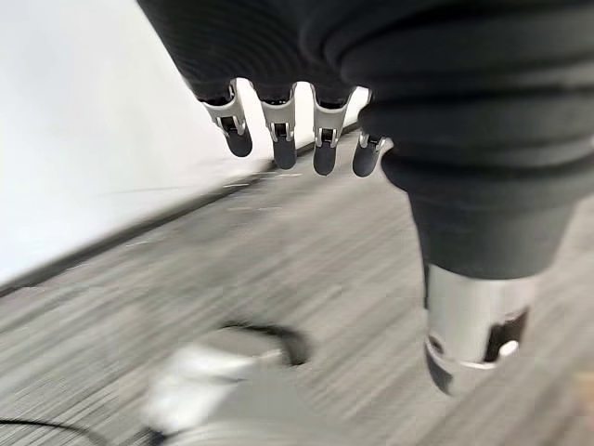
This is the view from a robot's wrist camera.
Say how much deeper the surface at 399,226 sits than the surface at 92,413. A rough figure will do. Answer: approx. 6 inches
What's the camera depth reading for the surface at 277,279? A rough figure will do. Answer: approx. 23 inches
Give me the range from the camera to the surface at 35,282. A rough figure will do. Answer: approx. 20 inches
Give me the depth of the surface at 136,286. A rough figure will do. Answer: approx. 21 inches
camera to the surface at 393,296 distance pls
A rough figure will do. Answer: approx. 24 inches
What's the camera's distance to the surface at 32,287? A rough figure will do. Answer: approx. 20 inches
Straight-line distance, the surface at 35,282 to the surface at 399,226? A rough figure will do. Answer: approx. 27 inches
